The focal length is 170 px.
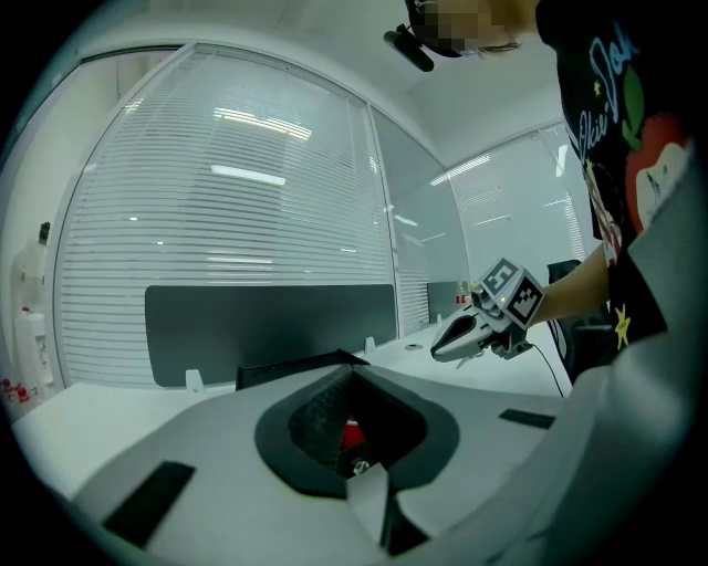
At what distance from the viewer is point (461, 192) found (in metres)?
1.53

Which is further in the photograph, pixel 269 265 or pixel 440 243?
pixel 440 243

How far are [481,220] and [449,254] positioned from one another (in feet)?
2.28

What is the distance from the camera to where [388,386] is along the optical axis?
74 millimetres

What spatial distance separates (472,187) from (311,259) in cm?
192.0

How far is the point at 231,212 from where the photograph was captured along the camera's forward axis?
1.313ft

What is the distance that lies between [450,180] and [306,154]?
1.80 m

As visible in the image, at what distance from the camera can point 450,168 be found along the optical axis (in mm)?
1575

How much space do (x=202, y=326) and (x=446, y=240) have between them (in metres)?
1.50

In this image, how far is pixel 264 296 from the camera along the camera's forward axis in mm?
394

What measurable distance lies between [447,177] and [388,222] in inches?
59.68

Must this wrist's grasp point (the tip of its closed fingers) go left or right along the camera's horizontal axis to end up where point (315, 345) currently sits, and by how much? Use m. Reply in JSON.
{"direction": "left", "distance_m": 0.112}

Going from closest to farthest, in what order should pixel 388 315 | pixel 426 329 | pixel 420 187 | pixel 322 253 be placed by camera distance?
pixel 322 253 → pixel 388 315 → pixel 426 329 → pixel 420 187

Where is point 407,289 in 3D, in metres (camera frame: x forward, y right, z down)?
(0.806, 0.279, 0.050)

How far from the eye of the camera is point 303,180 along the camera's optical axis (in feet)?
1.81

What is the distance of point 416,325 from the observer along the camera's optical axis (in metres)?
0.81

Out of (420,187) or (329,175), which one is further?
(420,187)

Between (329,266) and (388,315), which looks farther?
(388,315)

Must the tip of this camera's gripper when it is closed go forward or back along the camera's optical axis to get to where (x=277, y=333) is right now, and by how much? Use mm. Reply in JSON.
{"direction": "forward", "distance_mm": 291}

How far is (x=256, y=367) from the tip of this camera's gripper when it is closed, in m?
0.31

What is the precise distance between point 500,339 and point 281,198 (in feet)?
2.15

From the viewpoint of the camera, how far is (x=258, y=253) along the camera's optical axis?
439mm

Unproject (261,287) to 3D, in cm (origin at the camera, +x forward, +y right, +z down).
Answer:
(39.1, -22.6, 2.2)

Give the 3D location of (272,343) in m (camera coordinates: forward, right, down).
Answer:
(0.390, -0.202, 0.165)

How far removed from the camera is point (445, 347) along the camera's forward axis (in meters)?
0.22

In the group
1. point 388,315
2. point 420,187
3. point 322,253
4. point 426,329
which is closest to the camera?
point 322,253

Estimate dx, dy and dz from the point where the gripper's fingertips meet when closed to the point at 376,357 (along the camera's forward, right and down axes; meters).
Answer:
(0.413, 0.076, 0.209)
